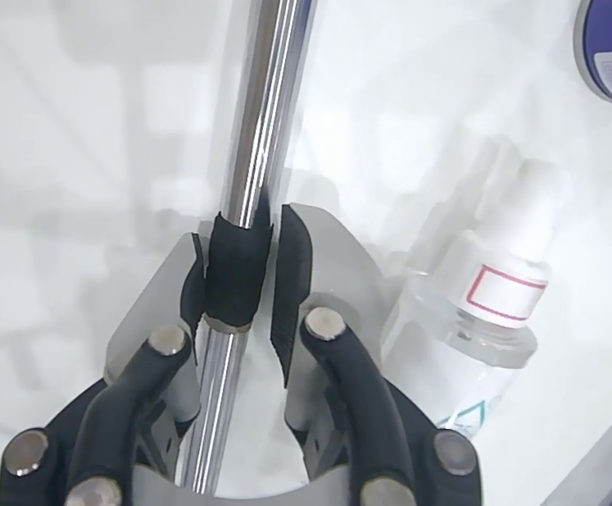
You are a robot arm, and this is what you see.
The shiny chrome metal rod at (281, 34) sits 10.7 centimeters from the camera.
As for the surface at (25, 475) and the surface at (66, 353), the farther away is the surface at (66, 353).
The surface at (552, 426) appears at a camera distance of 19.5 centimeters.
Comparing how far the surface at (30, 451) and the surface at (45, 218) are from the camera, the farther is the surface at (45, 218).
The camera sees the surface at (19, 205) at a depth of 12.5 centimeters.
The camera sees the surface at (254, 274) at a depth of 11.4 centimeters.
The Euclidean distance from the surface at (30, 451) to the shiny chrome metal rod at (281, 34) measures 11.3 centimeters.
